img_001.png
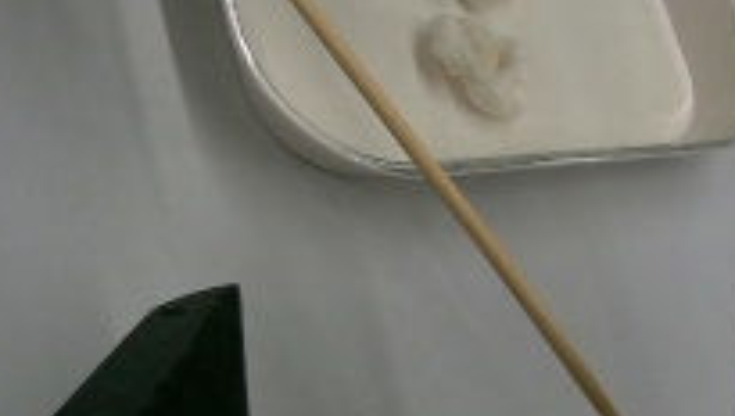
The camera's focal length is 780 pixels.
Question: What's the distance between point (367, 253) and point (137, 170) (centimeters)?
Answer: 4.5

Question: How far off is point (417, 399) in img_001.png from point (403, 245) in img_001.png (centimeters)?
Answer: 3.1

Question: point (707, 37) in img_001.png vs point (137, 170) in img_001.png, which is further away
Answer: point (707, 37) in img_001.png

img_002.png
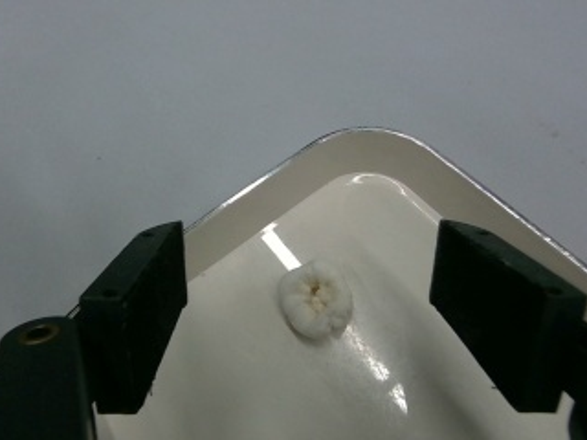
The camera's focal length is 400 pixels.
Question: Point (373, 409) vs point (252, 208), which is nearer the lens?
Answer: point (373, 409)

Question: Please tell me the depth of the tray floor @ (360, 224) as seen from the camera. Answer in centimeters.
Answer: 14.3

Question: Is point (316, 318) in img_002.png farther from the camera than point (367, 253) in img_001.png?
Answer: No.

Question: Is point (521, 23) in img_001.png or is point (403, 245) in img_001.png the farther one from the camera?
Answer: point (521, 23) in img_001.png

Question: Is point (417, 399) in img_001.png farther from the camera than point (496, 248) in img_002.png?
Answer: Yes.

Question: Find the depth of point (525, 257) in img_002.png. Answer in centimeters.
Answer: 7.7

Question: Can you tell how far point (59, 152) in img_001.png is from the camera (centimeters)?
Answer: 13.5

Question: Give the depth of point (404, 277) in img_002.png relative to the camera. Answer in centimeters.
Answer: 13.3

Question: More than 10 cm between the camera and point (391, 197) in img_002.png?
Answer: Yes.

